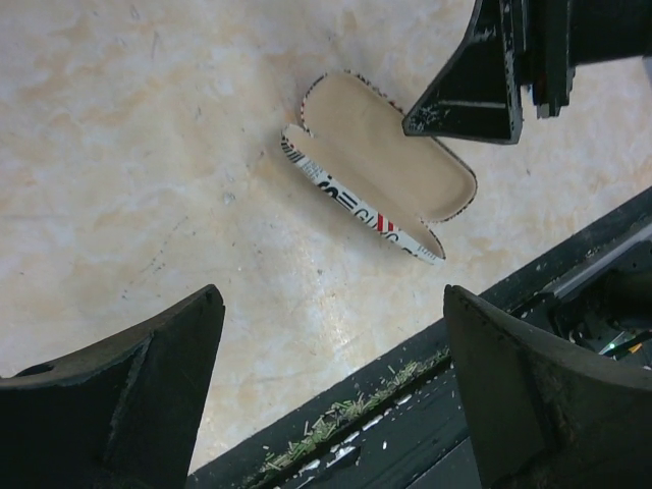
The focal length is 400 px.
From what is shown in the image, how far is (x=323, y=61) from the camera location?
33.6 cm

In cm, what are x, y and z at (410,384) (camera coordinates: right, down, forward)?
(7.0, 12.4, 35.2)

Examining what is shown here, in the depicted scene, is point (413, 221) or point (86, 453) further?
point (413, 221)

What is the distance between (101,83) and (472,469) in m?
0.424

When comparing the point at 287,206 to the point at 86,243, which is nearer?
the point at 86,243

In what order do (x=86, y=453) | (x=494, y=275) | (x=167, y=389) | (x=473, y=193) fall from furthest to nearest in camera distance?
(x=494, y=275) → (x=473, y=193) → (x=167, y=389) → (x=86, y=453)

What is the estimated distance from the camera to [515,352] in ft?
0.295

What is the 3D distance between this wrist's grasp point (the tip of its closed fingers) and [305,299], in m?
0.163

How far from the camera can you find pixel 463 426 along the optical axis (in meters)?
0.353

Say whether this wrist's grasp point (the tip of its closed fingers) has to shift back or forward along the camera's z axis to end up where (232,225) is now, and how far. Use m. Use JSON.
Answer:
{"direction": "forward", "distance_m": 0.143}

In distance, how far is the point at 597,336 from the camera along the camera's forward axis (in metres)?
0.423

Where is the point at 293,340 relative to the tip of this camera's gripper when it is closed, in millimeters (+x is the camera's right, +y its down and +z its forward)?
(-29, 53, 153)

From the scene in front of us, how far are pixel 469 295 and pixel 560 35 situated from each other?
15.6 centimetres

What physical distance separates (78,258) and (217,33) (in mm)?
193

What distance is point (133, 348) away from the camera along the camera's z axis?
88 millimetres

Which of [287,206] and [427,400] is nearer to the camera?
[287,206]

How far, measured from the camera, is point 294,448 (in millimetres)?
310

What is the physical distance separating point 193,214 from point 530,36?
0.765 ft

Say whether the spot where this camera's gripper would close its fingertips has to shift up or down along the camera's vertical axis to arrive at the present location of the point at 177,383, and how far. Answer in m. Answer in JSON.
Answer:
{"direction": "down", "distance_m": 0.018}

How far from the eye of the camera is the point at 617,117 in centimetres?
49.6

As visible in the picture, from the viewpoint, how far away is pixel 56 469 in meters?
0.065

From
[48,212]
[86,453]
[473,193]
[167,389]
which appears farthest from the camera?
[473,193]

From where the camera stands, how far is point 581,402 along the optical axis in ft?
0.218

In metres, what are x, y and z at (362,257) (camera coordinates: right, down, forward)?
(0.026, 0.010, 0.333)

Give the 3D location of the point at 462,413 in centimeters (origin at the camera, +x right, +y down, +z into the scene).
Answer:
(11.7, 15.0, 35.4)

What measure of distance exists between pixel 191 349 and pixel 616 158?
0.559 metres

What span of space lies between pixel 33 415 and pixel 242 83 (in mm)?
292
